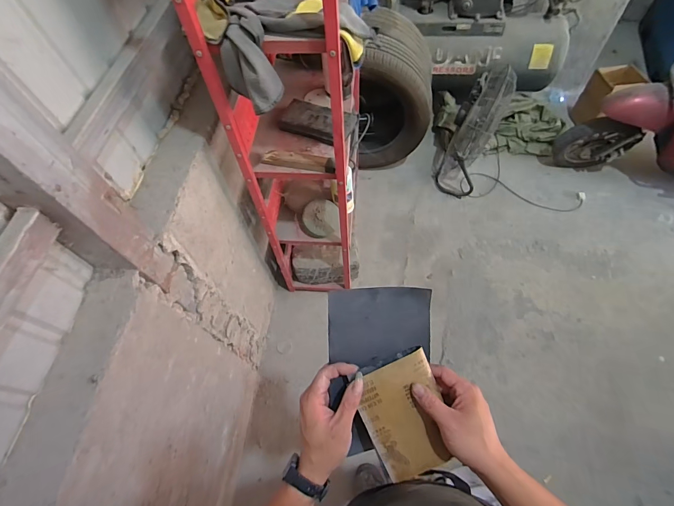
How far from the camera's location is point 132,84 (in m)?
0.81

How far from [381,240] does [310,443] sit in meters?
1.44

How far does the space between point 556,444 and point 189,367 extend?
1330mm

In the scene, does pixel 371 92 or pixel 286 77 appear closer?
pixel 286 77

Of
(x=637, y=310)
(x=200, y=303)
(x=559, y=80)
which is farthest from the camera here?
(x=559, y=80)

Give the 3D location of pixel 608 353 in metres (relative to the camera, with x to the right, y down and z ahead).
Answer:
(1.125, 0.415, 1.460)

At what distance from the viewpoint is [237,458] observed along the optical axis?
123.6 cm

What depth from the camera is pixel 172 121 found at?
981mm

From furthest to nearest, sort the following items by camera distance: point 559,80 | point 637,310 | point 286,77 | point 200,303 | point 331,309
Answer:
point 559,80
point 637,310
point 286,77
point 200,303
point 331,309

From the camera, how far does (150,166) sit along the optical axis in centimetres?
91.8

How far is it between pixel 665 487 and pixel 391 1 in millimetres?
2262

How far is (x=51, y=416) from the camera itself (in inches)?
23.64

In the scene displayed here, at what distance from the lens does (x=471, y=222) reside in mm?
1804

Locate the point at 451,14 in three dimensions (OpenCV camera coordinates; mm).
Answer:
(584, -1224, 1809)

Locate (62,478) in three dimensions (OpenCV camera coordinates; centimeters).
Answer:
(-43.6, 35.8, 56.1)

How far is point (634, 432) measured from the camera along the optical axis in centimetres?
132.4

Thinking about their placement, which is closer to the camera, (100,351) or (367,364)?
(367,364)

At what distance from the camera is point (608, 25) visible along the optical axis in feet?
6.38

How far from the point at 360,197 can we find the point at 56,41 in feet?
4.68

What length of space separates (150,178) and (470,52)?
1.76m

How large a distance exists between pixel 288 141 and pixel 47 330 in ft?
2.46

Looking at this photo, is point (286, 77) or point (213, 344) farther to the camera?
point (286, 77)

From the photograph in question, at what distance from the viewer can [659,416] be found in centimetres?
133.5
